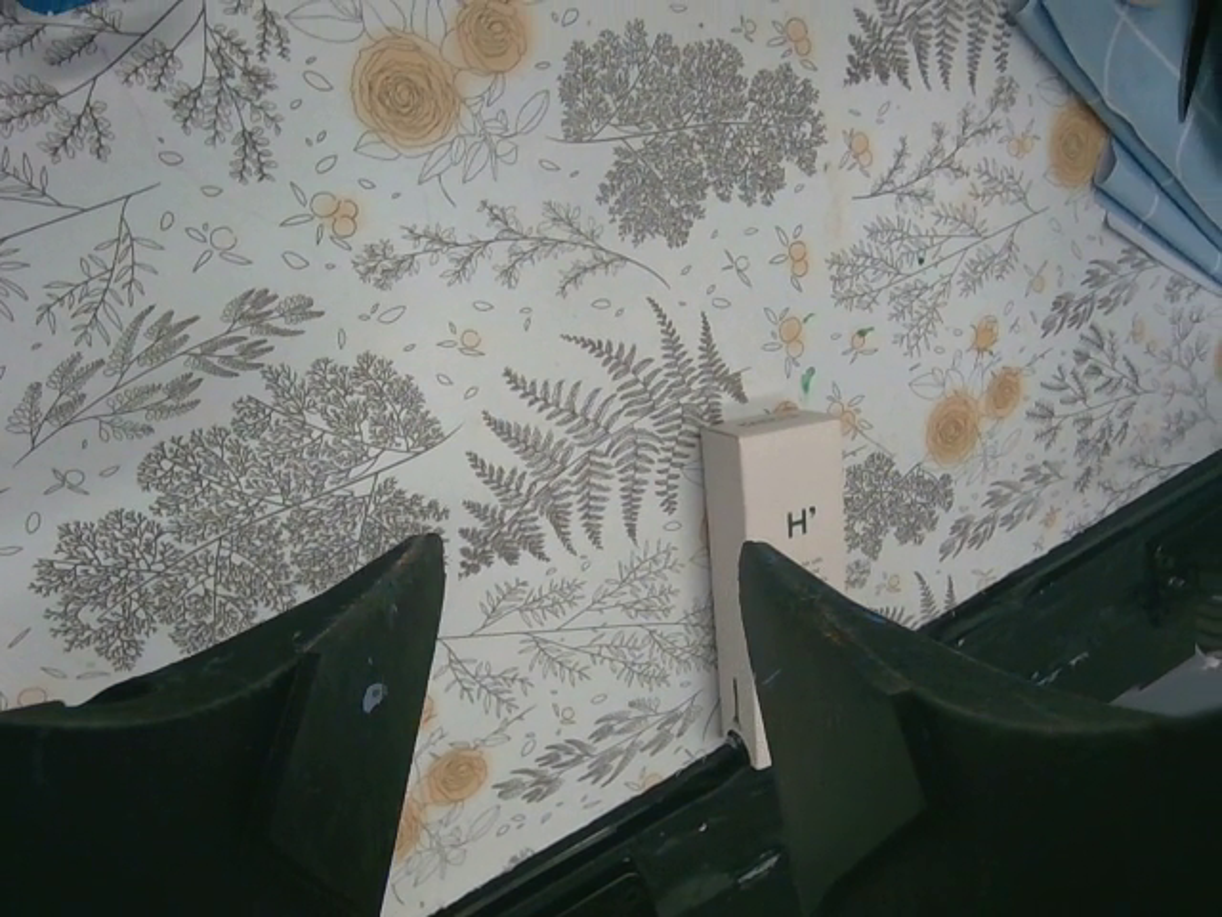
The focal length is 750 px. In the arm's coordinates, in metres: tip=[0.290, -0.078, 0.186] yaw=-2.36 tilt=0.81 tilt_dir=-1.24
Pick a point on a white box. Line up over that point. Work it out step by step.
White box: at (774, 467)
Spot straight below the gripper: (421, 444)
Gap right in the image ≈ 0.146 m
Gap up in the image ≈ -0.014 m
Image right, in the arm's axes = (cos(yaw), sin(yaw)) = (cos(-2.36), sin(-2.36)) = (-0.710, -0.704)
Image up, in the arm's axes = (-sin(yaw), cos(yaw)) = (0.704, -0.710)
Move = gap right · image right + gap up · image up = 0.146 · (-0.710, -0.704) + (-0.014) · (0.704, -0.710) = (-0.114, -0.093) m
New position = tip + move = (0.290, -0.078) + (-0.114, -0.093) = (0.176, -0.171) m
Distance to move = √((-0.114)² + (-0.093)²) = 0.147 m
Lined up before moving (within 0.02 m)? 0.147 ≥ 0.02, so no
